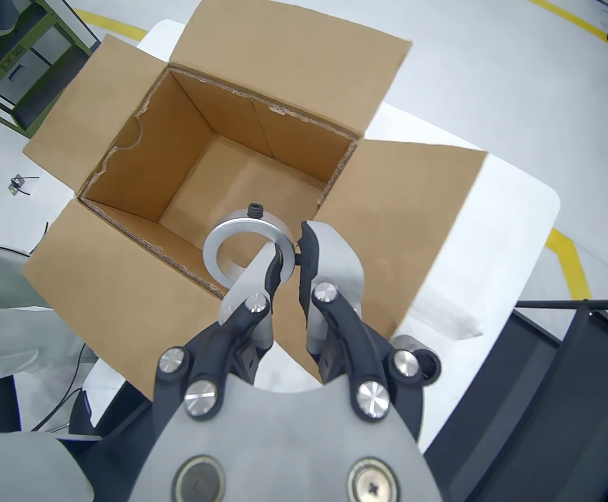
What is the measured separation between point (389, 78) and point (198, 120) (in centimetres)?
33.1

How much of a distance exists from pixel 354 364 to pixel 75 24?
84.15 inches

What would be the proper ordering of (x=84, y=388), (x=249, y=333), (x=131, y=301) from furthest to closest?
(x=84, y=388)
(x=131, y=301)
(x=249, y=333)

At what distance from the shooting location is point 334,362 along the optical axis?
0.073 m

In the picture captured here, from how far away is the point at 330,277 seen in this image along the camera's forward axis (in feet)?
0.298

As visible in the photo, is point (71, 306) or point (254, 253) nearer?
point (71, 306)

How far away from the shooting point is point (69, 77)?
1.143 meters

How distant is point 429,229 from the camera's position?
0.172 m

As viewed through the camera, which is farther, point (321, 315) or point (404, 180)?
point (404, 180)

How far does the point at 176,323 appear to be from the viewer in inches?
9.32

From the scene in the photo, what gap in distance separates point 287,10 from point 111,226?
1.169 ft

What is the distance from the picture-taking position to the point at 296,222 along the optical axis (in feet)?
1.324

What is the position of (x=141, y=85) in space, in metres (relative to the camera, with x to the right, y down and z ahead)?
(-0.221, -0.226, 0.310)

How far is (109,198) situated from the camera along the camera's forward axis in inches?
13.12

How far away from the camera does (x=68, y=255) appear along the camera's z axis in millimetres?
268

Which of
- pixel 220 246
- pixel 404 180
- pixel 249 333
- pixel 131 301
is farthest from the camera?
pixel 131 301

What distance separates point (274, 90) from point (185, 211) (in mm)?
280

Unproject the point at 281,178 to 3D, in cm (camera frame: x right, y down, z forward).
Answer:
(-2.7, -11.8, 42.1)

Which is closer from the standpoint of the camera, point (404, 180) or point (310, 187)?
point (404, 180)

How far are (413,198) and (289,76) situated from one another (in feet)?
0.701

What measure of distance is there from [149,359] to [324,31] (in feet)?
1.399

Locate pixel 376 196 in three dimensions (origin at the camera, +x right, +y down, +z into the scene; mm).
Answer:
(76, -43, 211)

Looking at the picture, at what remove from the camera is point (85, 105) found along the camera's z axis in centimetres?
30.2
